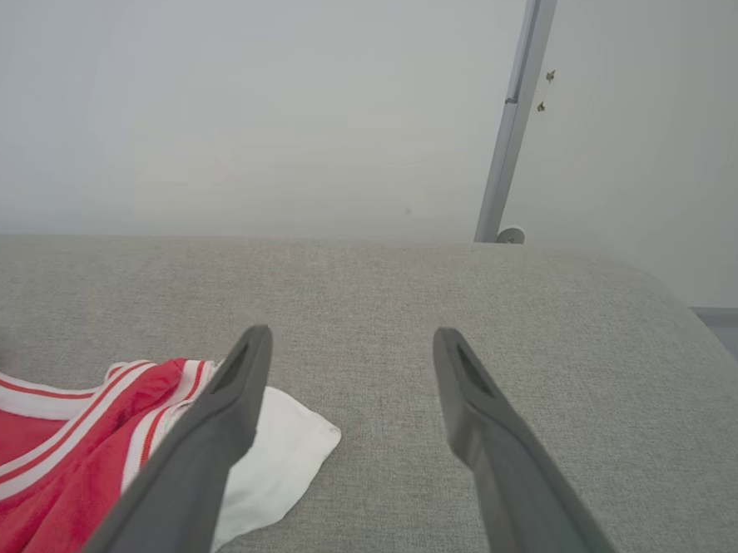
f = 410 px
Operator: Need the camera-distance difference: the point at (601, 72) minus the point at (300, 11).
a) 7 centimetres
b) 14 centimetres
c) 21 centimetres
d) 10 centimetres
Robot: d
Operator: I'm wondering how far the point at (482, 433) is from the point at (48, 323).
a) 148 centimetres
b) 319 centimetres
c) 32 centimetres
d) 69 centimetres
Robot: c
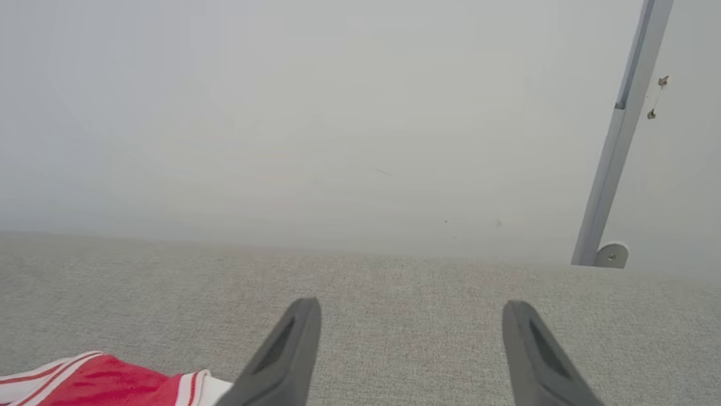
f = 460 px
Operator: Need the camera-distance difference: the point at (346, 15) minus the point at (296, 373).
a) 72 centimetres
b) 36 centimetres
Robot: b
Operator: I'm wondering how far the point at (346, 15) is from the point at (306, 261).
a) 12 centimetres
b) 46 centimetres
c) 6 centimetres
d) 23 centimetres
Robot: d
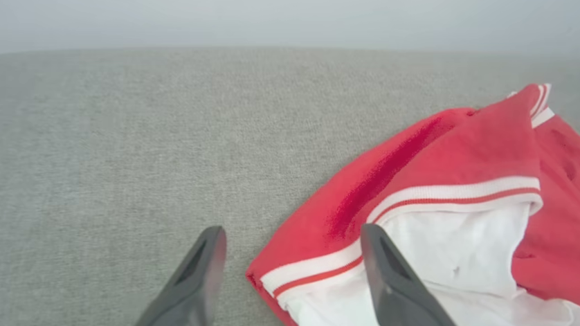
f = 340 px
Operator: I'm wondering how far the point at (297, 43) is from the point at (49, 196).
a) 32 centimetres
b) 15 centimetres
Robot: a
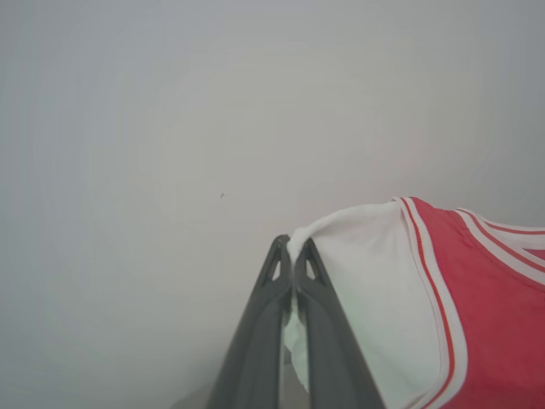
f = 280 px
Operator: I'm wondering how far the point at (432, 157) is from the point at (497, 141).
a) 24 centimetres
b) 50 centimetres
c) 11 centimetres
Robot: c
